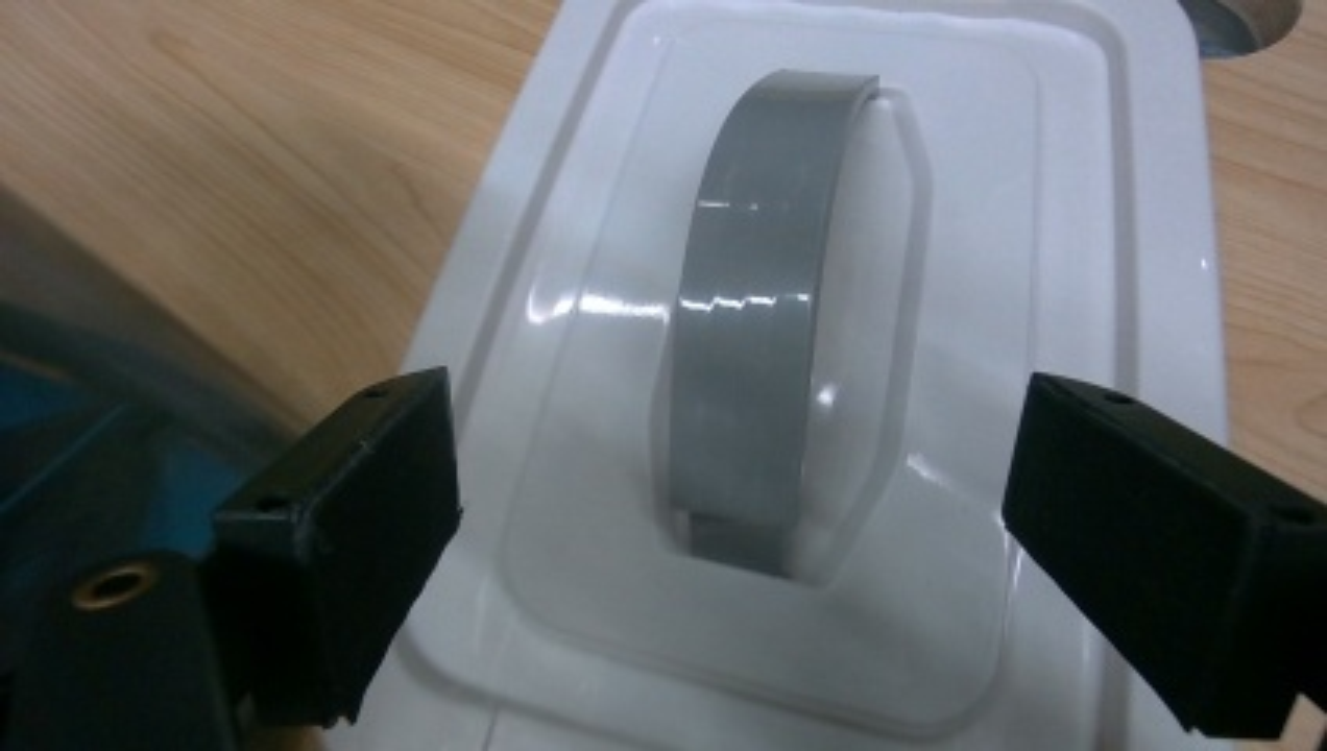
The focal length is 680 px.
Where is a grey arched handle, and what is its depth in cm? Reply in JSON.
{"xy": [749, 295], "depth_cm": 11.5}
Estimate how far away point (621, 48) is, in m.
0.194
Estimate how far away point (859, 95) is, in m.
0.139
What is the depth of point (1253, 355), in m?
0.148
